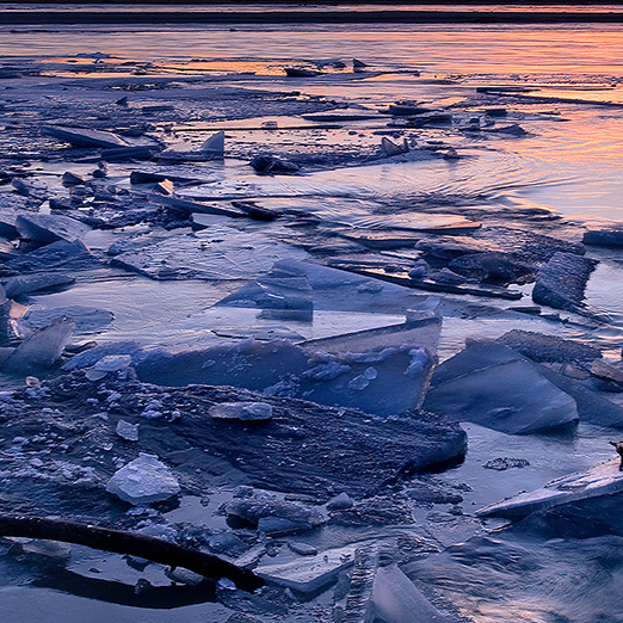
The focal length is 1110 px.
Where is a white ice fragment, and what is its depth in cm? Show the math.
Position in the image: (499, 390)
Endpoints: (435, 375), (578, 412)
Apparent size = sqrt((578 - 435)**2 + (412 - 375)**2) = 148 px
True size ~ 44.3 cm
Distance = focal length * true size / apparent size = 1110 * 44.3 / 148 = 332.2 cm
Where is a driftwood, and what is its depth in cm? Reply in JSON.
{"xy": [102, 542], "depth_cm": 243.5}
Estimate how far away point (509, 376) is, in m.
3.362
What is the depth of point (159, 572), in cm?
238.5
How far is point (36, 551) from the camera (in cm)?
242.1
